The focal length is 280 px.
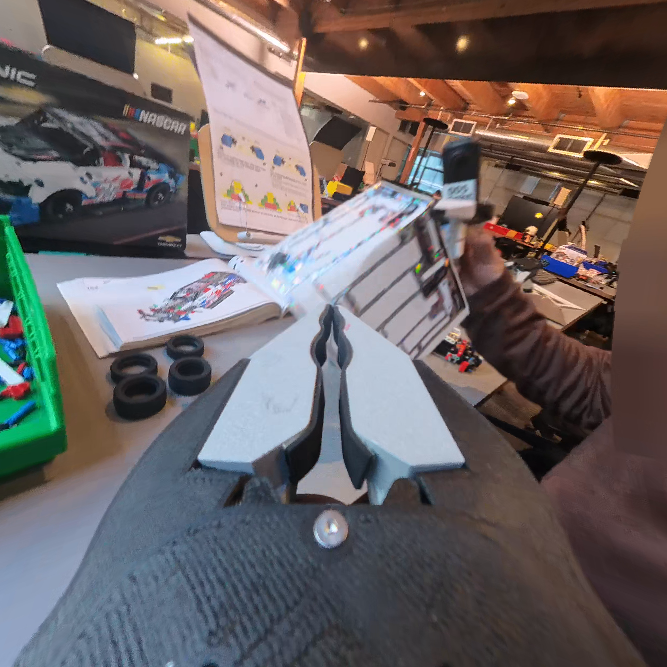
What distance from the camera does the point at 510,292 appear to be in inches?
14.15

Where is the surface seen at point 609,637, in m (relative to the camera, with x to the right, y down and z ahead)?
(0.041, 0.045, 0.042)

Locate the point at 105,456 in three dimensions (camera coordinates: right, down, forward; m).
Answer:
(-0.192, 0.104, 0.236)

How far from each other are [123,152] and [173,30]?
671.4 cm

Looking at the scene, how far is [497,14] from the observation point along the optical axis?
133.63 inches

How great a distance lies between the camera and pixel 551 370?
1.245 ft

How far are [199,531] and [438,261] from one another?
10.84 inches

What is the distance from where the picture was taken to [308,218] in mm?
784

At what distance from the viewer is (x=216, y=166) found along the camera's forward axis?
589 millimetres

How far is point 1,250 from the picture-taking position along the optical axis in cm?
31.8

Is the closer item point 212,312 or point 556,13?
point 212,312

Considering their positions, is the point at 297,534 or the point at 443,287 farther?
the point at 443,287

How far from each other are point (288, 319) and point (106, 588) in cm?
48.3

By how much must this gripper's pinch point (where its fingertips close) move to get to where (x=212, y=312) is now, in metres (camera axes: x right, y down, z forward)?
(-0.183, -0.017, 0.272)

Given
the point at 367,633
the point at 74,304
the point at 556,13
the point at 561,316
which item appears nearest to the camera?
the point at 367,633

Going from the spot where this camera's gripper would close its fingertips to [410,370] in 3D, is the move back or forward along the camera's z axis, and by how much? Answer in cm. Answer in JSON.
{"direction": "back", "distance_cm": 6.1}

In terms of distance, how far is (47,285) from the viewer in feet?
1.31

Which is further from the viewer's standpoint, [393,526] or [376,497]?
[376,497]

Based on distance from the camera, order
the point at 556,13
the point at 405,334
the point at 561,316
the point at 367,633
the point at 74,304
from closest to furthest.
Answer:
the point at 367,633 → the point at 405,334 → the point at 74,304 → the point at 561,316 → the point at 556,13

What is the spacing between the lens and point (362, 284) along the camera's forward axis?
8.87 inches

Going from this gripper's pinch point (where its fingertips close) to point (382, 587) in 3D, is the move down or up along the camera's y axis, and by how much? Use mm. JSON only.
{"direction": "down", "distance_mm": 54}

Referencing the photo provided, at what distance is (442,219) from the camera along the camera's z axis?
263 millimetres

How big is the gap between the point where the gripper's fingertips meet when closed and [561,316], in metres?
0.94

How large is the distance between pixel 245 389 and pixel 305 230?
0.687ft

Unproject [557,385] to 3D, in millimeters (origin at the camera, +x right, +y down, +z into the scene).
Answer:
(305, 71, 382)

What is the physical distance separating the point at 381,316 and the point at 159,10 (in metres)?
7.17

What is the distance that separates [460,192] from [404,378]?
372 mm
